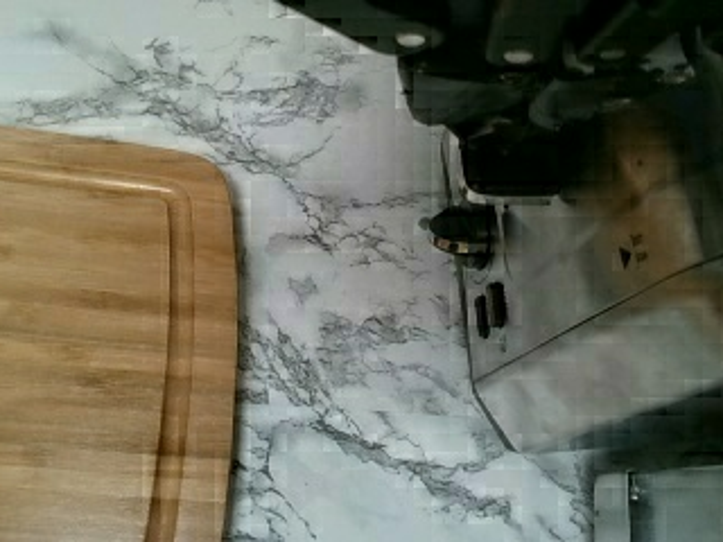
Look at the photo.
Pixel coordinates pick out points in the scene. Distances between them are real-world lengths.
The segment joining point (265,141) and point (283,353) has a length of 4 in.
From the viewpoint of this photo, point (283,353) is 11 in away.
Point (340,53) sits 13 in from the camera.
